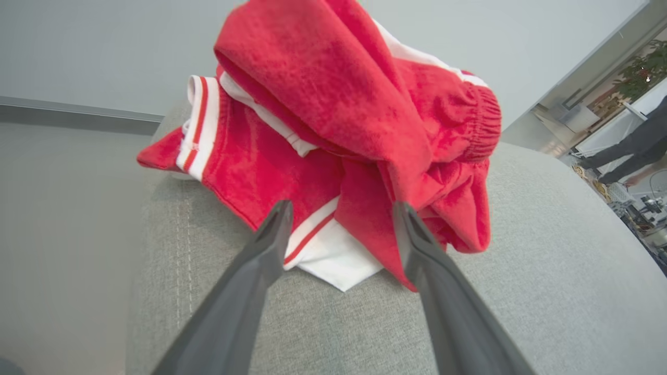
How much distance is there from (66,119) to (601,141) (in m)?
3.21

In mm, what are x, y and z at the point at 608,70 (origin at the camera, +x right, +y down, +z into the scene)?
(2732, -1154, 2363)

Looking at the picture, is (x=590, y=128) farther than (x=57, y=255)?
Yes

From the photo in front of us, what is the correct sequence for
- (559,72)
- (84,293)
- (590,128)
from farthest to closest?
1. (590,128)
2. (559,72)
3. (84,293)

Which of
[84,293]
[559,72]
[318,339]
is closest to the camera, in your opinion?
[318,339]

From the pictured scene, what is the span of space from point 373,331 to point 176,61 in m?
0.52

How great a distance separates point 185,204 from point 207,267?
0.158 feet

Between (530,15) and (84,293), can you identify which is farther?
(530,15)

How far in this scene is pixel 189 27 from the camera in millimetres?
401

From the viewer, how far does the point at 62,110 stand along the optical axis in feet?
1.51

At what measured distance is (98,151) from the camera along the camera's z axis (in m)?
0.46

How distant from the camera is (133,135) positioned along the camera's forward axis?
0.51 m

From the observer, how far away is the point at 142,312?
14.1 cm

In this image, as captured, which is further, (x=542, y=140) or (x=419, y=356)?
(x=542, y=140)

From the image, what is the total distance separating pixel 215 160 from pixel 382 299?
11.5 cm

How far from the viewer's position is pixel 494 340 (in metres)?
0.06

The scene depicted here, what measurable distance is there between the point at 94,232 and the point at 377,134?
1.600ft

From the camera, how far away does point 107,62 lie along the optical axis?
39.9 cm

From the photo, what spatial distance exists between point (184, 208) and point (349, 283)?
0.11m

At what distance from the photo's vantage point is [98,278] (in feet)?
1.15

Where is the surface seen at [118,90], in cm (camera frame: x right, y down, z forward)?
(-38.4, -17.0, 43.8)

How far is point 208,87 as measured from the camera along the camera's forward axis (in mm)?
135

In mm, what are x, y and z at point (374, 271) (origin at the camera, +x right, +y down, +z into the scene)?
(24, 49, 146)
